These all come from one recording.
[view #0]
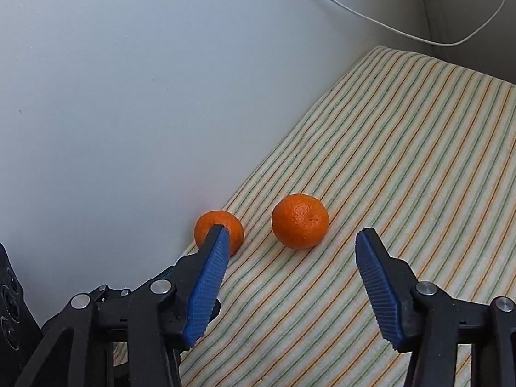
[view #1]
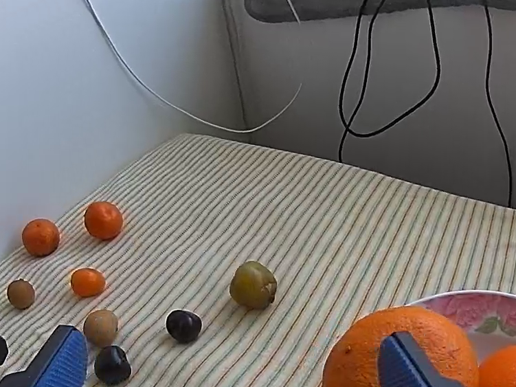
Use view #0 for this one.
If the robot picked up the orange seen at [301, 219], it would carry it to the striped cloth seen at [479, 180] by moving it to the right in the frame.
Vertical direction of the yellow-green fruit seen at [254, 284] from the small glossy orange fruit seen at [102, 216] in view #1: down
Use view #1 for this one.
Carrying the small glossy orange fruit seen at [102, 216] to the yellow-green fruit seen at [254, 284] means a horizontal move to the right in the frame.
